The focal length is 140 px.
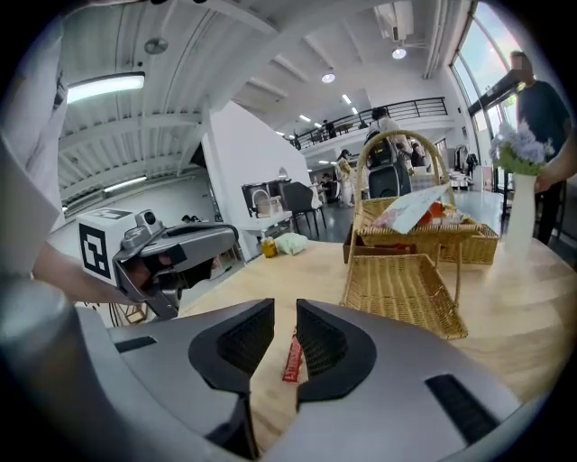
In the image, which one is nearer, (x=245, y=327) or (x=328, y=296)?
(x=245, y=327)

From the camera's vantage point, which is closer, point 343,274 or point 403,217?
point 403,217

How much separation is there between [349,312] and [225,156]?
7.927 ft

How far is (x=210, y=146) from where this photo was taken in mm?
1794

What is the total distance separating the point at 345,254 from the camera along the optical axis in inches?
17.26

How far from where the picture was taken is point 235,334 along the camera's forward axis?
63mm

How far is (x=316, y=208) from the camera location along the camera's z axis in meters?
1.82

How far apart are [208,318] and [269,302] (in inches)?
1.84

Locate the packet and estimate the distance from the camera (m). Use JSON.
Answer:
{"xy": [292, 359], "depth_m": 0.189}

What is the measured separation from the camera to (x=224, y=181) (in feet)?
6.24

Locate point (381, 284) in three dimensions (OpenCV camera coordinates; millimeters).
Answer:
(240, 131, 288)

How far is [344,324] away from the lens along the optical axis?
2.54 inches

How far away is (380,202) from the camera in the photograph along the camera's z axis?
0.27 meters

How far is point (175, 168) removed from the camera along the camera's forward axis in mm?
3218

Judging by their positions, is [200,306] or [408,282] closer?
[408,282]

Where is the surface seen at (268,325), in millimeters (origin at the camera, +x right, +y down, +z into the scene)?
(-14, 72, 94)

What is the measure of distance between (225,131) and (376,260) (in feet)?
8.79

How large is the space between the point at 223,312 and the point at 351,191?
11.497ft
